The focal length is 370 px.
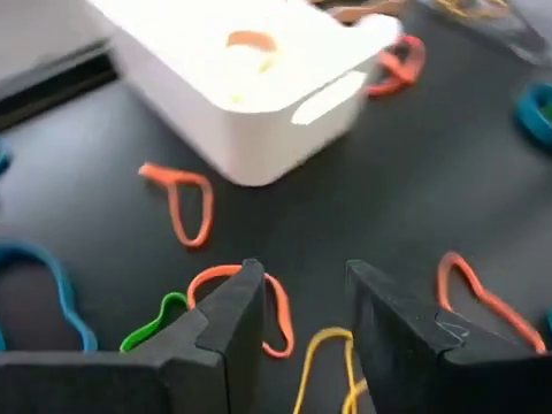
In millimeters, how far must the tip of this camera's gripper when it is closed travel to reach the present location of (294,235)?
139

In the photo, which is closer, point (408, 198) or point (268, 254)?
point (268, 254)

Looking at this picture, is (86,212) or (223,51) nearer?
(86,212)

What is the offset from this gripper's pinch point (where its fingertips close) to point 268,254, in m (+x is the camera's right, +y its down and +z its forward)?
(-0.014, 0.011, 0.131)

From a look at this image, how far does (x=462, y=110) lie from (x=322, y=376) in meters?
0.254

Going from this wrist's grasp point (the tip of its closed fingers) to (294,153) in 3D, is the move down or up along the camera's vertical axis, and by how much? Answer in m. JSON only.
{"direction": "up", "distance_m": 0.057}

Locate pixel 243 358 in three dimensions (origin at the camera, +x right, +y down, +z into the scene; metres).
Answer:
(-0.007, 0.030, 0.074)

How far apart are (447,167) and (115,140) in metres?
0.256

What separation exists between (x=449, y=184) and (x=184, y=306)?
208 millimetres

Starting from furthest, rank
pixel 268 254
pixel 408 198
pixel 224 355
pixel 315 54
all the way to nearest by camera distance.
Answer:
1. pixel 315 54
2. pixel 408 198
3. pixel 268 254
4. pixel 224 355

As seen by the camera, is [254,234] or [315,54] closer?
[254,234]

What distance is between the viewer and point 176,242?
9.46 inches

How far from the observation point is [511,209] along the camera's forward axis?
27.0cm

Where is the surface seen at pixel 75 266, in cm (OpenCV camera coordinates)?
(-12.4, 3.7, 22.8)

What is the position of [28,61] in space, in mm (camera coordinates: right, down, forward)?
(-220, -129, 326)

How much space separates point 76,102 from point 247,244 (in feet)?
0.626

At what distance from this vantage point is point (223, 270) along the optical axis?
0.749 feet

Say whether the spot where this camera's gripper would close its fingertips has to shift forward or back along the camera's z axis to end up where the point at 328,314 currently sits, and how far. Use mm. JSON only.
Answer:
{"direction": "forward", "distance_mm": 112}

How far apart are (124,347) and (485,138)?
1.011ft

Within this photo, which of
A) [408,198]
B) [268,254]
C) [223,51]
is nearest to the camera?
[268,254]

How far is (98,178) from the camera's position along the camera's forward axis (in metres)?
0.263

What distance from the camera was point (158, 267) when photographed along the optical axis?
23.1 centimetres

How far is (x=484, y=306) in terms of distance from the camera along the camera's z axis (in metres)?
0.229

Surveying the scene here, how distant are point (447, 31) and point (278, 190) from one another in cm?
27.4

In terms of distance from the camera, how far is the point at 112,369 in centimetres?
3.4

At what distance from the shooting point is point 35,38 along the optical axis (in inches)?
13.66

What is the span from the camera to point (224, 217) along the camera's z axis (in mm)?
252
